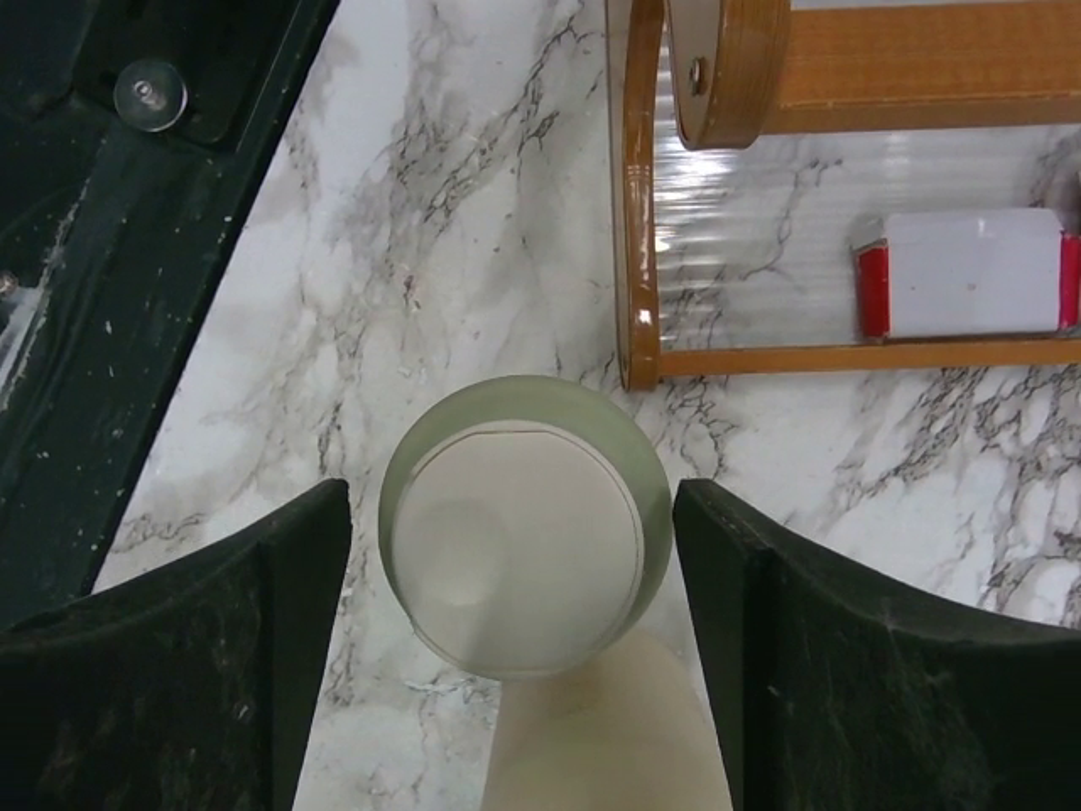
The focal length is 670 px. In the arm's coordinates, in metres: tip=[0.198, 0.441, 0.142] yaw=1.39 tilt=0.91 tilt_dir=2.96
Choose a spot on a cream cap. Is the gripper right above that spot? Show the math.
Cream cap: pixel (524, 524)
Where the gripper would land: (513, 490)
Offset right in the picture ≈ 0.003 m
Offset up in the picture ≈ -0.004 m
Picture right, in the arm's axes = (cos(yaw), sin(yaw)) = (cos(1.39), sin(1.39)) = (0.180, 0.984)
Picture up, in the arm's axes = (-sin(yaw), cos(yaw)) = (-0.984, 0.180)
Move = offset right × picture right + offset up × picture up = 0.003 × (0.180, 0.984) + (-0.004) × (-0.984, 0.180) = (0.004, 0.002) m
New position = tip + move = (0.198, 0.441) + (0.004, 0.002) = (0.202, 0.443) m
Length of the move = √(0.004² + 0.002²) = 0.004 m
Lined up (within 0.02 m)? 0.004 < 0.02, so yes
